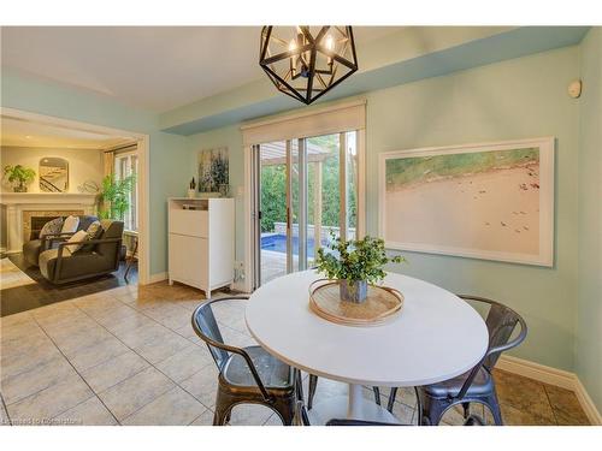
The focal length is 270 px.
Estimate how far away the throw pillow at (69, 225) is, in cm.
471.5
